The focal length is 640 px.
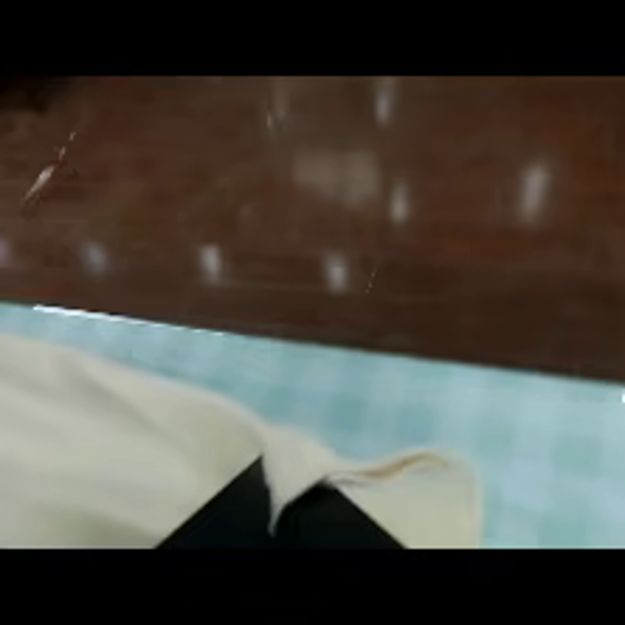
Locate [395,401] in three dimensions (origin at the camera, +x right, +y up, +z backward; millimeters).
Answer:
(91, -97, -709)

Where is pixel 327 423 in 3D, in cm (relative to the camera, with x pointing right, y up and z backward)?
(1.7, -12.3, -70.8)

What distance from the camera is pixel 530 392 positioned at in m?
0.683

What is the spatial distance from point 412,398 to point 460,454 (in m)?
0.080

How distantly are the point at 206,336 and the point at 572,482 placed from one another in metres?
0.442

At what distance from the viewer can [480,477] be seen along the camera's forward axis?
2.119ft

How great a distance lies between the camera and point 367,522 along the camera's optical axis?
0.140 metres

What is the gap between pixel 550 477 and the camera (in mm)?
637

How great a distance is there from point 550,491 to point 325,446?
0.739ft

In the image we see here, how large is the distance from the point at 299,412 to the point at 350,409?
0.188ft

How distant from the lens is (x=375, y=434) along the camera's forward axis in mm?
691

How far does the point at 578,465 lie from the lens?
637 millimetres

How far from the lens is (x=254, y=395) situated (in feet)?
2.442

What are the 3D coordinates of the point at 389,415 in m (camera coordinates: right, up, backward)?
(0.084, -0.112, -0.701)

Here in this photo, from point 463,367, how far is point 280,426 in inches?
8.34

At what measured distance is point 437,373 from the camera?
2.353 feet

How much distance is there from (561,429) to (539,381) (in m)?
0.055

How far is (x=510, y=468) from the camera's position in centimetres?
64.8

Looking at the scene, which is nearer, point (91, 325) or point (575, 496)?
point (575, 496)
